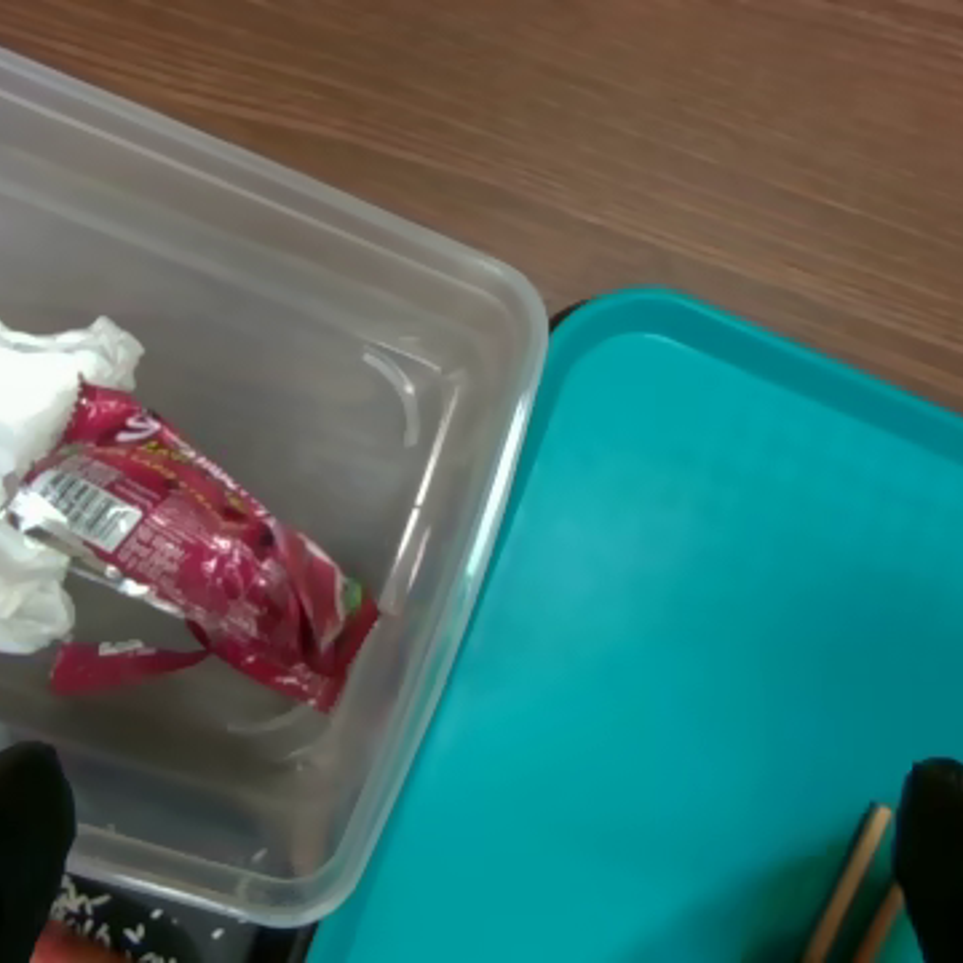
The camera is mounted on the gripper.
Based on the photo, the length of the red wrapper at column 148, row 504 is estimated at 12 centimetres.
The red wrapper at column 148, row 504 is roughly 4 centimetres across.
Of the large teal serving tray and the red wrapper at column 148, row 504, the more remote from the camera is the large teal serving tray.
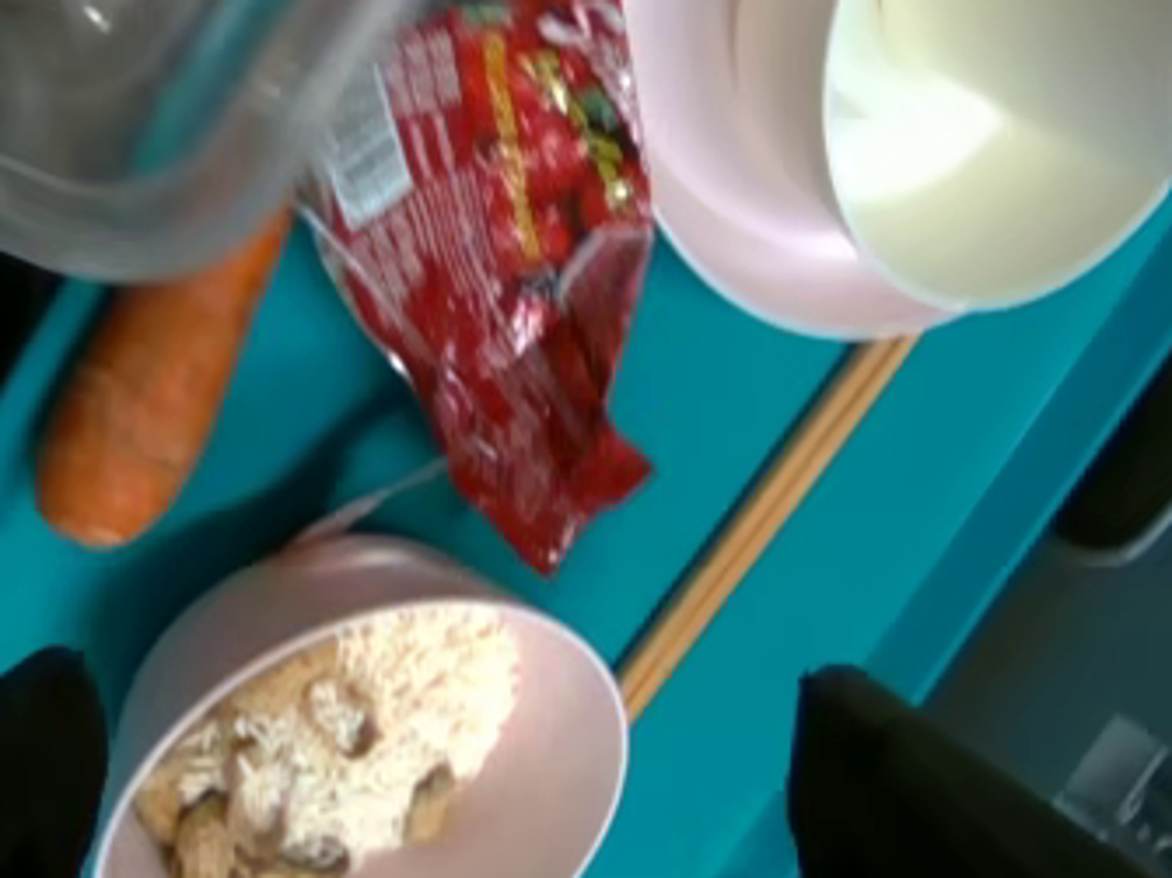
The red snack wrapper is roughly 6 centimetres across.
